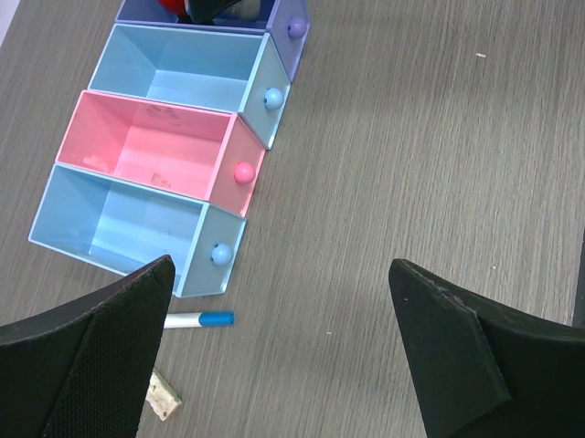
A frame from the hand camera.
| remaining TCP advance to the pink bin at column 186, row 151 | 8.4 inches |
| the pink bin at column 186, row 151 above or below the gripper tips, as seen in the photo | above |
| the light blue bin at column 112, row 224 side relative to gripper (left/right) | left |
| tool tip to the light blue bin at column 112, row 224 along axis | 6.2 inches |
